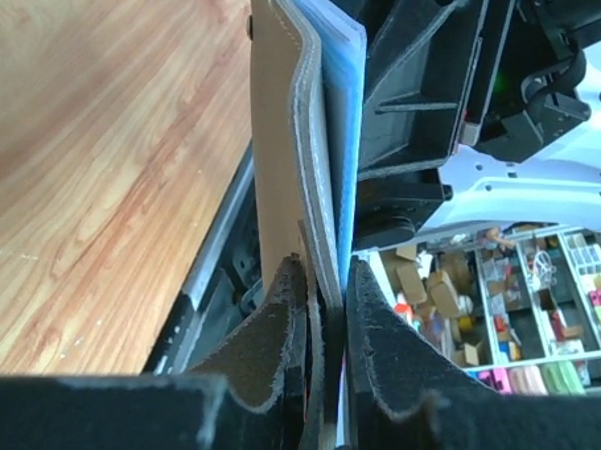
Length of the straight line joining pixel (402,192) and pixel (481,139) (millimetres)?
97
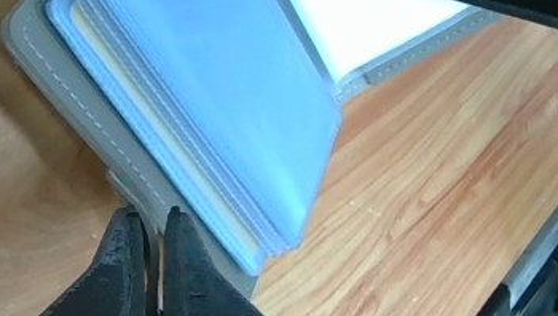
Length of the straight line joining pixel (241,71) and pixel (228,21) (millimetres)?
13
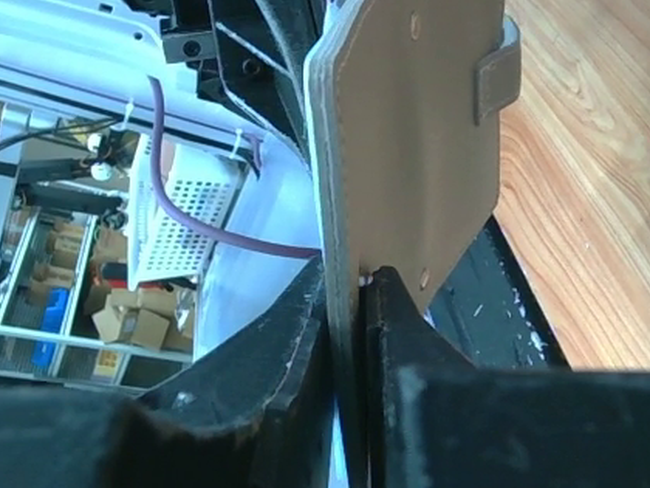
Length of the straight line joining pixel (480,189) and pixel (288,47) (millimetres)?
75
